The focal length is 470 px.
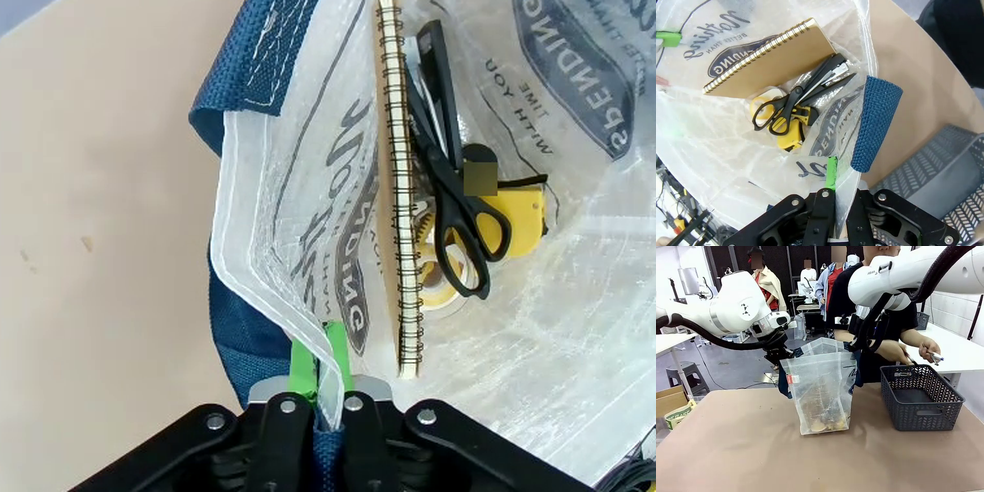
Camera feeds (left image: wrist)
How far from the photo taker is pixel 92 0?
30.7 centimetres

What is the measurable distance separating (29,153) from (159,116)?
0.371ft

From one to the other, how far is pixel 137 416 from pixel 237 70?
1.135 ft

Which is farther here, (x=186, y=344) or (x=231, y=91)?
(x=186, y=344)

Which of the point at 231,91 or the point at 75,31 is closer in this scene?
the point at 231,91

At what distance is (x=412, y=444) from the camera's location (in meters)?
0.11

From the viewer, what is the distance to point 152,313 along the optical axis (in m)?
0.35

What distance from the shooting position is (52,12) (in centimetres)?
30.1

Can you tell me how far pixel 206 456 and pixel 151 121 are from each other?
294mm

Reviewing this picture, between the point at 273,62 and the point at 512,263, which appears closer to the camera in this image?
the point at 273,62

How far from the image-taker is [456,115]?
1.085 feet

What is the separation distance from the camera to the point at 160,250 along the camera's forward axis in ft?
1.14

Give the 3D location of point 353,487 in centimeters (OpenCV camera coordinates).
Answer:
(0.5, 4.8, 8.5)

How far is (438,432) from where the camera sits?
0.10m

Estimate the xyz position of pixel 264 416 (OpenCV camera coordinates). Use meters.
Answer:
(-0.015, 0.041, 0.107)

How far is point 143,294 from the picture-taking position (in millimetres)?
350

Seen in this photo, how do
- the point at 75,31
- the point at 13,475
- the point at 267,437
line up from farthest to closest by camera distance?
the point at 13,475
the point at 75,31
the point at 267,437

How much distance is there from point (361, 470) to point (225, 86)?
0.09 metres

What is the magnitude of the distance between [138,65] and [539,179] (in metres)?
0.32

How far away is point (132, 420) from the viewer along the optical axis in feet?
1.19

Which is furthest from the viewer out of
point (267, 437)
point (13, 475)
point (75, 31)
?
point (13, 475)

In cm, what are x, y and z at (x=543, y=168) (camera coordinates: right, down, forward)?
(15.8, -5.7, 31.7)
